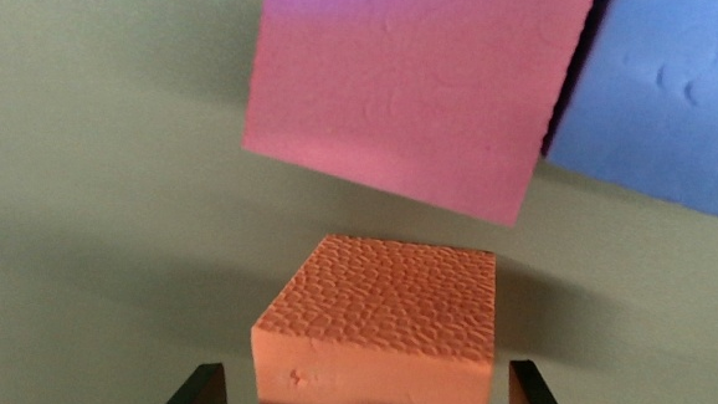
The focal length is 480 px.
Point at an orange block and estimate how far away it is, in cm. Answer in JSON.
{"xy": [374, 344], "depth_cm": 11.3}
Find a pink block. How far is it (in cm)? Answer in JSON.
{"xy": [424, 15], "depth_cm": 8.5}
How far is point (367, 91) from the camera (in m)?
0.091
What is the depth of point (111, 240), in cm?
18.5
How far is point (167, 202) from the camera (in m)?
0.175
